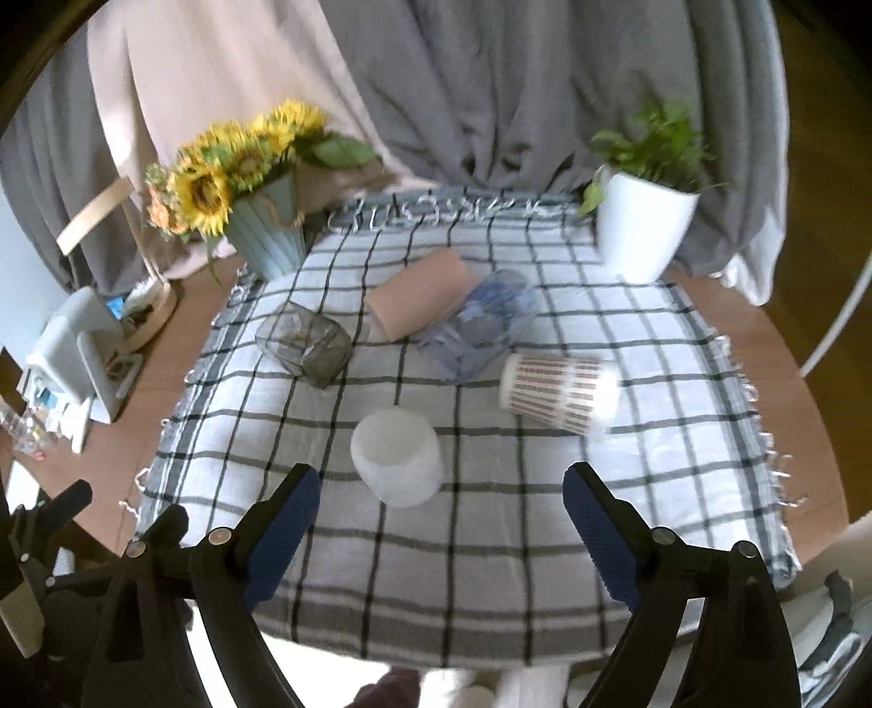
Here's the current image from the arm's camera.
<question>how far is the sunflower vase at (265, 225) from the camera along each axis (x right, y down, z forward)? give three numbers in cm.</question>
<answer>-25.0, -21.3, 39.8</answer>
